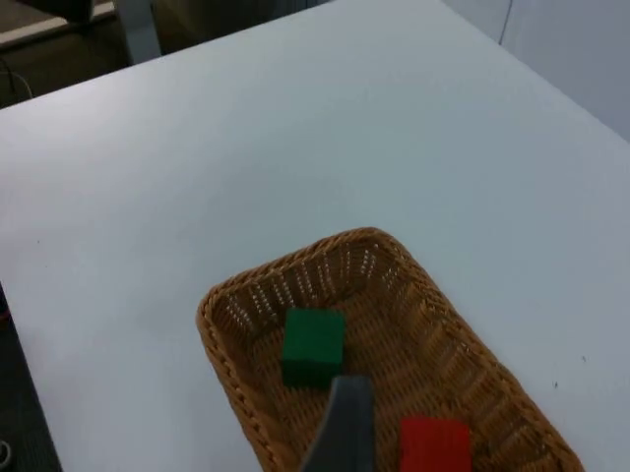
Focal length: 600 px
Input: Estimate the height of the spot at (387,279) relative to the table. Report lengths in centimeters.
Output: 3.6
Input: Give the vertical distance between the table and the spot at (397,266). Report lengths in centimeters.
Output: 5.5
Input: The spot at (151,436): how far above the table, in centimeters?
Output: 0.0
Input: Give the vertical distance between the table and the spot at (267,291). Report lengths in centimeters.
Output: 4.4
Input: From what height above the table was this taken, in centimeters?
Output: 48.6
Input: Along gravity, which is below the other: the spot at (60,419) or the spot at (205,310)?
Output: spot at (60,419)
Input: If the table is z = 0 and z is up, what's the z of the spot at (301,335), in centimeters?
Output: 6.1
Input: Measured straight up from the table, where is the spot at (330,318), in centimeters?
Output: 6.0
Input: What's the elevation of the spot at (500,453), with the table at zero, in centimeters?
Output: 2.0
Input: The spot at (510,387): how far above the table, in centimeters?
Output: 6.4
